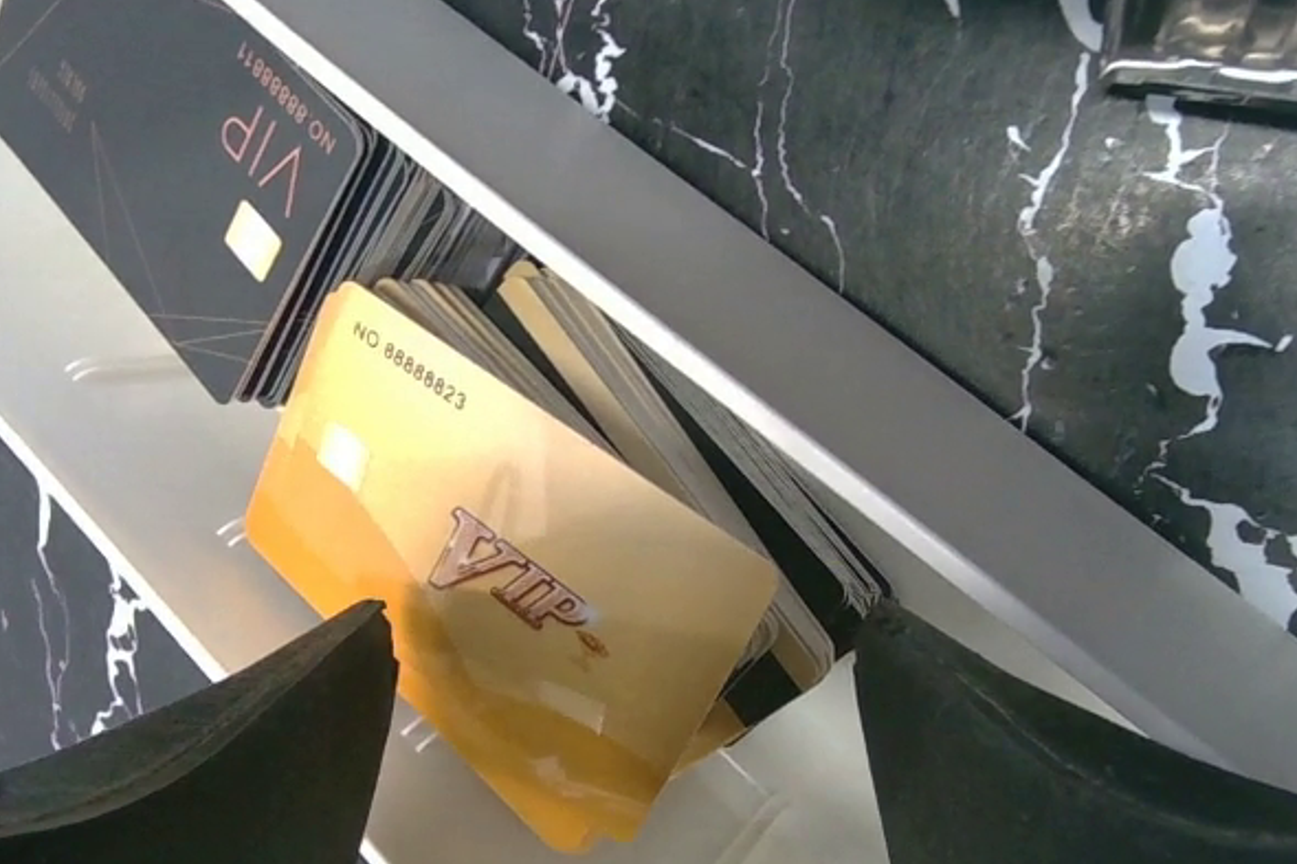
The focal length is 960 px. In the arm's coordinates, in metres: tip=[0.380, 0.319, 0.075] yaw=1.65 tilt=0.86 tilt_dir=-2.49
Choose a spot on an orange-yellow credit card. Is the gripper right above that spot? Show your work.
Orange-yellow credit card: at (572, 594)
Where the gripper would land: (584, 612)
Error right in the picture ≈ 0.002 m
Error up in the picture ≈ 0.005 m
Picture right, in the arm's axes = (cos(yaw), sin(yaw)) = (cos(1.65), sin(1.65)) = (-0.079, 0.997)
Picture up, in the arm's axes = (-sin(yaw), cos(yaw)) = (-0.997, -0.079)
Move = error right × picture right + error up × picture up = 0.002 × (-0.079, 0.997) + 0.005 × (-0.997, -0.079) = (-0.005, 0.002) m
New position = tip + move = (0.380, 0.319) + (-0.005, 0.002) = (0.375, 0.321) m
Length of the move = √((-0.005)² + 0.002²) = 0.005 m
Lined up (within 0.02 m)? 0.005 < 0.02, so yes
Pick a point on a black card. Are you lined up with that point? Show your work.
Black card: at (183, 139)
Where the gripper would land: (584, 612)
Error right in the picture ≈ -0.066 m
Error up in the picture ≈ 0.073 m
Picture right, in the arm's axes = (cos(yaw), sin(yaw)) = (cos(1.65), sin(1.65)) = (-0.079, 0.997)
Picture up, in the arm's axes = (-sin(yaw), cos(yaw)) = (-0.997, -0.079)
Move = error right × picture right + error up × picture up = -0.066 × (-0.079, 0.997) + 0.073 × (-0.997, -0.079) = (-0.068, -0.072) m
New position = tip + move = (0.380, 0.319) + (-0.068, -0.072) = (0.312, 0.247) m
Length of the move = √((-0.068)² + (-0.072)²) = 0.099 m
Lined up (within 0.02 m)? 0.099 ≥ 0.02, so no
